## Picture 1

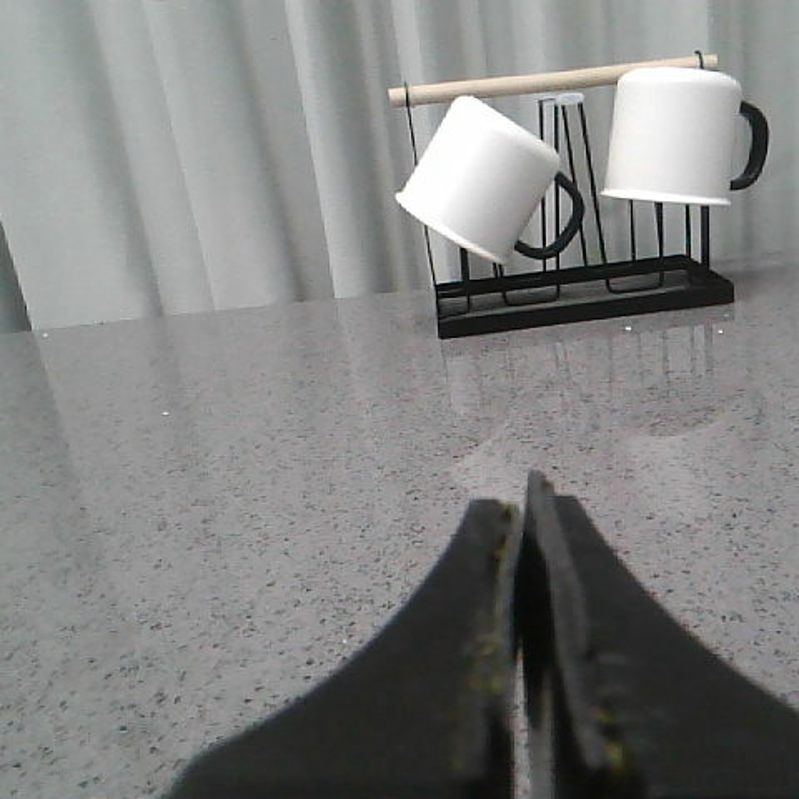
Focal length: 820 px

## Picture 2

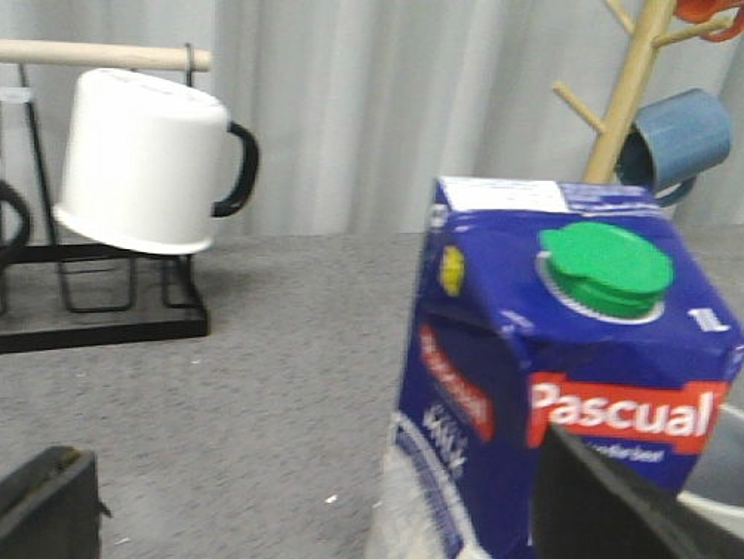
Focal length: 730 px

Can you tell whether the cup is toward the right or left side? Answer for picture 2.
Left
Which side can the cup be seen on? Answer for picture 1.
Right
